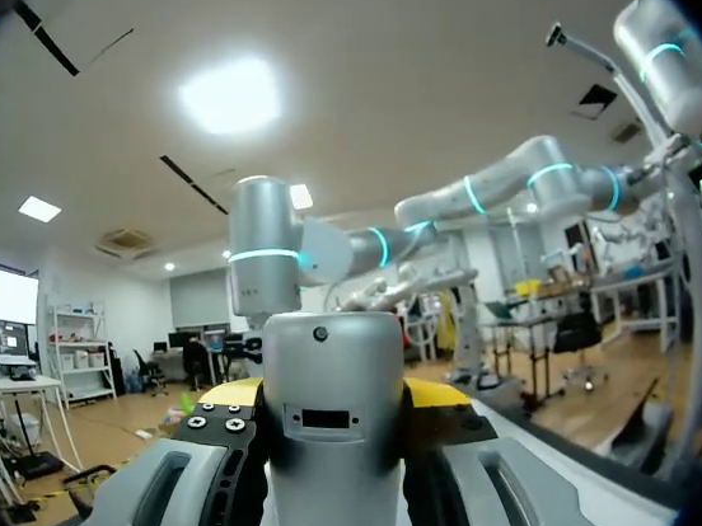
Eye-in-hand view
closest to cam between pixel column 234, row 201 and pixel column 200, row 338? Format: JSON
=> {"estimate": "pixel column 234, row 201"}
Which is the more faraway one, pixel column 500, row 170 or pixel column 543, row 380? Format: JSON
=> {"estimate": "pixel column 543, row 380"}
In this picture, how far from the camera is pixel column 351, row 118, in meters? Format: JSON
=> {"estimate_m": 2.12}
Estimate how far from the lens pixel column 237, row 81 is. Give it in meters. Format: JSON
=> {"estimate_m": 1.37}
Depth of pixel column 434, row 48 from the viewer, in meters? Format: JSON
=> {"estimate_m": 1.42}
